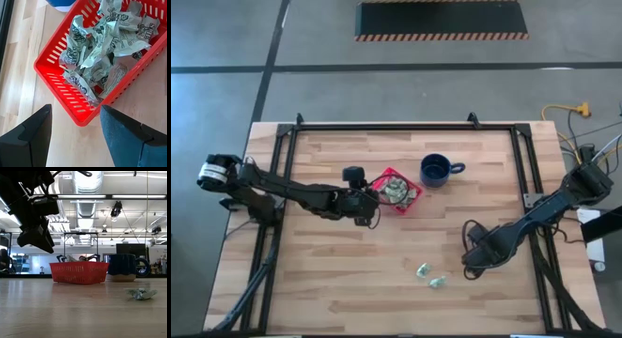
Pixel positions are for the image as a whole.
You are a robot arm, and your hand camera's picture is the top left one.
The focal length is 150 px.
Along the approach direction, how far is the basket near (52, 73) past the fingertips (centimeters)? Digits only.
10.8

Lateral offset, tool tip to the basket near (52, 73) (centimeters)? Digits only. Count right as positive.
-2.6

